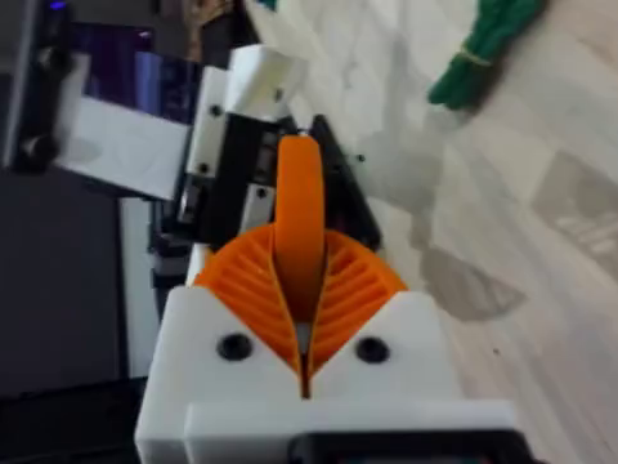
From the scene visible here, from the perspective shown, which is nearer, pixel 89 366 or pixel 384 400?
pixel 384 400

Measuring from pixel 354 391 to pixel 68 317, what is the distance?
85.73 inches

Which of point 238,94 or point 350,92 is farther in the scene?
point 350,92

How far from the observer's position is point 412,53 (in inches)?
16.35

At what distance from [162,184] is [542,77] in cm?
26.0

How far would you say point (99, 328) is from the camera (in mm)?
2026

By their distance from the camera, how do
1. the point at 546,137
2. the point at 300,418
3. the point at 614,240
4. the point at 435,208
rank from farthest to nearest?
the point at 435,208
the point at 546,137
the point at 614,240
the point at 300,418

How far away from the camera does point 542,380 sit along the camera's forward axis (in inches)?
11.85

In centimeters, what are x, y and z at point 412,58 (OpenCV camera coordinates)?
(9.1, -15.3, 41.6)

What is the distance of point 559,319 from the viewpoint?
0.942 feet

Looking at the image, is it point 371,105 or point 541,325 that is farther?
point 371,105

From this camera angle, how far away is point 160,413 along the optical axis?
11.5cm

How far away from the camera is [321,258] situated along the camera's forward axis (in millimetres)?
177

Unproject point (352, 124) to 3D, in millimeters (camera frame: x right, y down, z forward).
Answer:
(48, -121, 528)

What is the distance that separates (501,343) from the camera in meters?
0.331

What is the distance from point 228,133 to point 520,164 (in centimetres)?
19.3

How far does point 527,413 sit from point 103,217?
2327 mm

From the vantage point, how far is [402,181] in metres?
0.438

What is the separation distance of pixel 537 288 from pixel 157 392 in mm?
257

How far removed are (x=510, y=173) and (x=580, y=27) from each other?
0.093 meters

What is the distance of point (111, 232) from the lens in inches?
89.90

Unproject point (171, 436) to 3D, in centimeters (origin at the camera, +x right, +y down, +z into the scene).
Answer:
(-3.2, 4.8, 11.0)

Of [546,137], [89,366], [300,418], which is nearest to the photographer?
[300,418]
